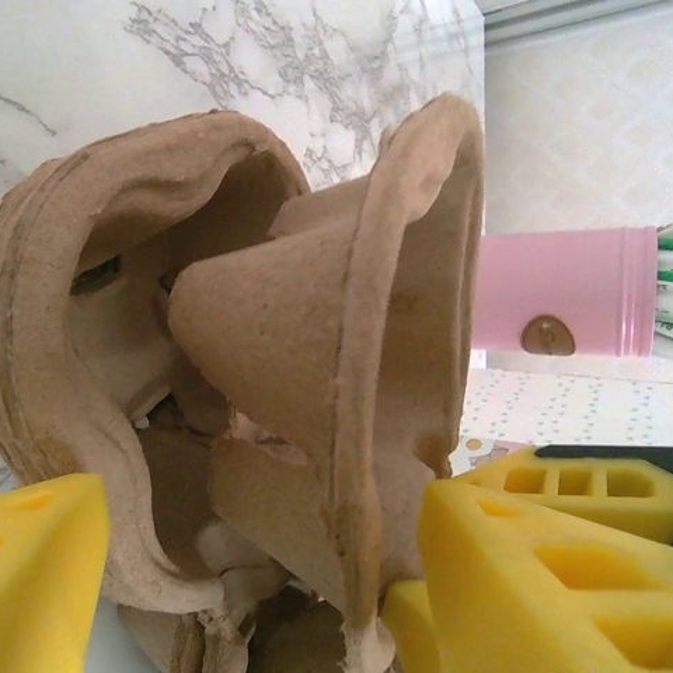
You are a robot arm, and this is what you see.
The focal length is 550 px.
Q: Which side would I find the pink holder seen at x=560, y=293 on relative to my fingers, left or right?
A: My answer: right.
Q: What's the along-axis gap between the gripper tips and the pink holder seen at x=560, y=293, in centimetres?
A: The pink holder seen at x=560, y=293 is 31.9 centimetres ahead.
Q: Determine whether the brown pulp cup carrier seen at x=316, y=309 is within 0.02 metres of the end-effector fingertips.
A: no
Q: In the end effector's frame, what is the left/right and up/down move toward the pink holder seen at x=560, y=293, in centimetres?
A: It's 22.6 centimetres to the right and 10.8 centimetres down.
